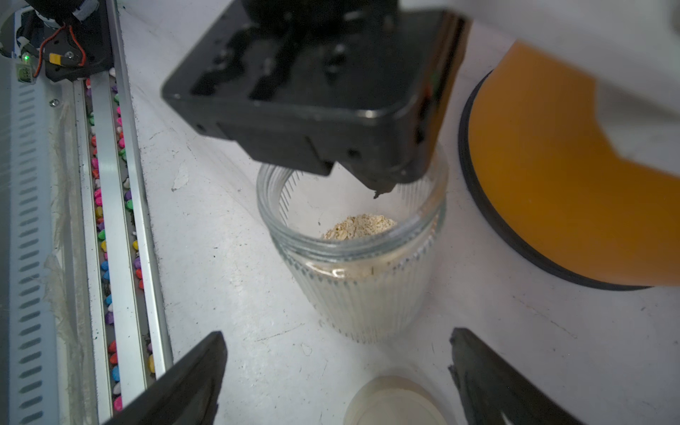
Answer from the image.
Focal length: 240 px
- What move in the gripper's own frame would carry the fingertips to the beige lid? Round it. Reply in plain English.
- Estimate: 4 centimetres to the right, 11 centimetres down and 3 centimetres forward.
